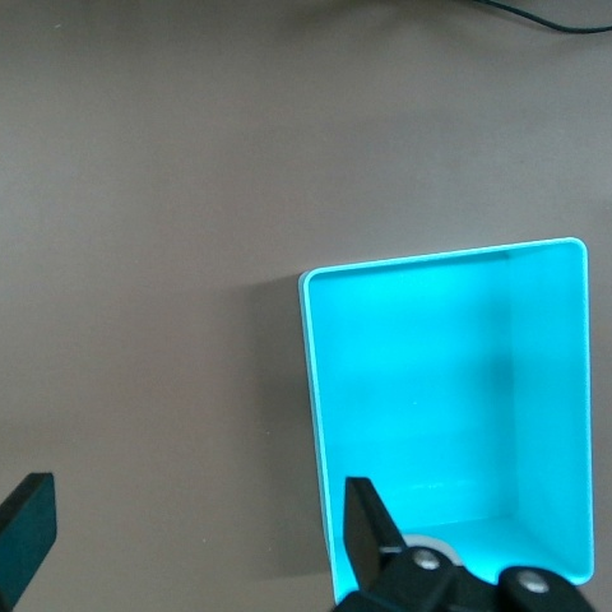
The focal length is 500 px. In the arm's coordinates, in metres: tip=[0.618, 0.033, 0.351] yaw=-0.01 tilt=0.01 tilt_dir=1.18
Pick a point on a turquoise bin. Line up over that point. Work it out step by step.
Turquoise bin: at (450, 357)
Going straight down, the gripper lands at: (221, 330)
Gap right in the image ≈ 0.245 m
Gap up in the image ≈ -0.033 m
Image right, in the arm's axes = (cos(yaw), sin(yaw)) = (cos(-0.01), sin(-0.01)) = (1.000, -0.010)
Image up, in the arm's axes = (-sin(yaw), cos(yaw)) = (0.010, 1.000)
Move = gap right * image right + gap up * image up = 0.245 * (1.000, -0.010) + (-0.033) * (0.010, 1.000) = (0.245, -0.035) m
New position = tip + move = (0.618, 0.033) + (0.245, -0.035) = (0.863, -0.002) m
Distance to move = sqrt(0.245^2 + (-0.035)^2) = 0.247 m
Lined up before moving (within 0.02 m)? 0.247 >= 0.02, so no
